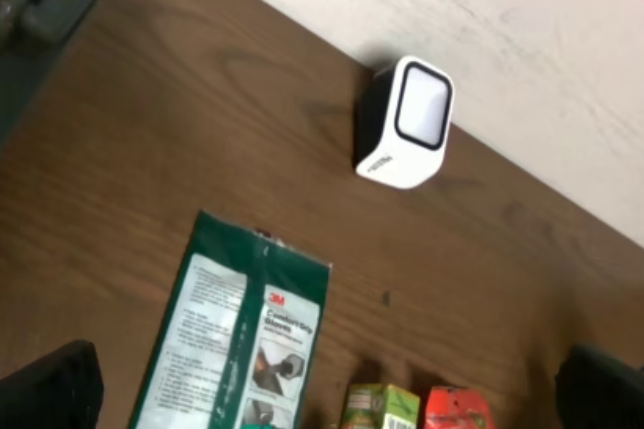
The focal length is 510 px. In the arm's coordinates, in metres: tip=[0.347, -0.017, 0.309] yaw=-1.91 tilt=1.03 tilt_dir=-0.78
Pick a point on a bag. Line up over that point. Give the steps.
Bag: pixel (222, 393)
Going straight down, the gripper lands at: (33, 402)
Error right in the image ≈ 0.125 m
Error up in the image ≈ 0.011 m
Image right, in the arm's axes = (cos(yaw), sin(yaw)) = (cos(-1.91), sin(-1.91)) = (-0.333, -0.943)
Image up, in the arm's axes = (-sin(yaw), cos(yaw)) = (0.943, -0.333)
Move = error right × image right + error up × image up = 0.125 × (-0.333, -0.943) + 0.011 × (0.943, -0.333) = (-0.031, -0.122) m
Goal = tip + move = (0.347, -0.017) + (-0.031, -0.122) = (0.316, -0.139) m
Distance to move = √((-0.031)² + (-0.122)²) = 0.126 m
Lined up to begin with (within 0.02 m)? 0.126 ≥ 0.02, so no
